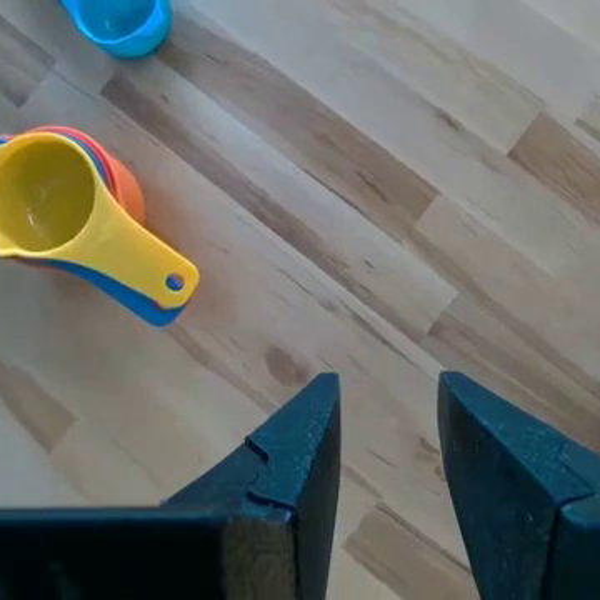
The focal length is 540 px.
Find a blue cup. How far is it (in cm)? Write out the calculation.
Location: (124, 25)
Edge pixels: (79, 29), (169, 29)
Size in pixels = 169 − 79 = 90 px
Real size ≈ 5.8 cm
Depth = focal length × real size ÷ size in pixels = 540 × 5.8 ÷ 90 = 34.8 cm
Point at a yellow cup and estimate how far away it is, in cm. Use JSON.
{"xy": [54, 217], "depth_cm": 33.9}
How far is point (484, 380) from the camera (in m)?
0.346
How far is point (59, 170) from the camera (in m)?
0.328
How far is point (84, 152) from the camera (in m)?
0.308
